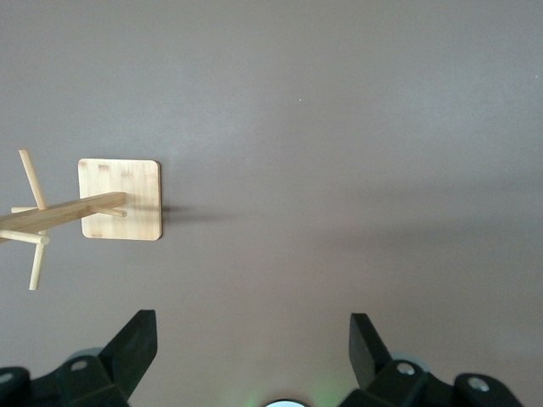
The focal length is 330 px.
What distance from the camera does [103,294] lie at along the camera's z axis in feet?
2.290

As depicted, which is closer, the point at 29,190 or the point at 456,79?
the point at 456,79

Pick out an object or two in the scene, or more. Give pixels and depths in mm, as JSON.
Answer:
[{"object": "rack", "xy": [94, 212], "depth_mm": 526}]

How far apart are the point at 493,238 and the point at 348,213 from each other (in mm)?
294

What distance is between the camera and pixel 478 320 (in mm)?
676

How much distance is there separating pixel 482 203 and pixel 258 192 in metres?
0.440

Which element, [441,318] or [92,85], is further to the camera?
[441,318]

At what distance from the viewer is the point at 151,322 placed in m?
0.148

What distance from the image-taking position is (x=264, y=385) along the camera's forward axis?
717 millimetres

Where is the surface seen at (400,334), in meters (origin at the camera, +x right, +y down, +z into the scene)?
(0.266, 0.268, 0.687)

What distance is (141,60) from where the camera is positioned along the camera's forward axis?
620 millimetres

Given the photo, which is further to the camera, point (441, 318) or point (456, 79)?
point (441, 318)

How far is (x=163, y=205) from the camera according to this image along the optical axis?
663mm

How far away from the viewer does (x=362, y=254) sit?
0.664 meters

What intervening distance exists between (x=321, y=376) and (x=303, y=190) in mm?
409

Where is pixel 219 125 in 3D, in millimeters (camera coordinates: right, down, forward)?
(-106, -158, 634)

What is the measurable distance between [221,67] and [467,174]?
514 mm

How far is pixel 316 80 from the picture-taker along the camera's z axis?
615 millimetres
